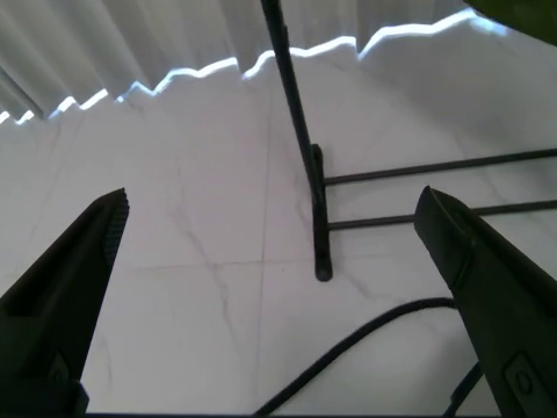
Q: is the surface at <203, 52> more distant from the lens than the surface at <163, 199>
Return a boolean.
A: true
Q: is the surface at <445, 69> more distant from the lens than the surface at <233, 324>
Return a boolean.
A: true
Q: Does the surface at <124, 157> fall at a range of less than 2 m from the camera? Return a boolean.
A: true
